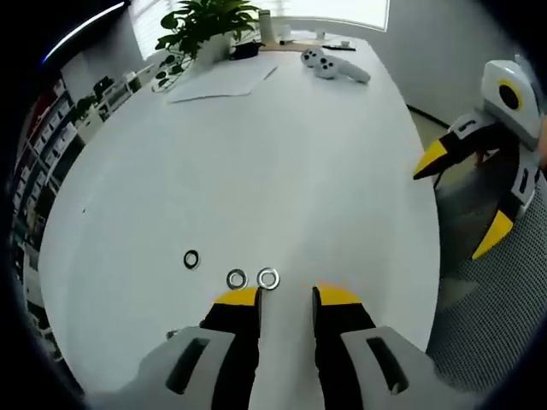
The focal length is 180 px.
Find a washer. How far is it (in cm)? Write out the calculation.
Pixel: (268, 271)
Edges: (257, 274), (279, 282)
Size in pixels = √((279 − 257)² + (282 − 274)²) = 23 px
Physical size ≈ 2.0 cm
Depth = focal length × physical size ÷ size in pixels = 180 × 2.0 ÷ 23 = 15.7 cm
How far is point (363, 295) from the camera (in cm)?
13.2
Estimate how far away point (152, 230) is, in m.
0.173
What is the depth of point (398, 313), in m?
0.118
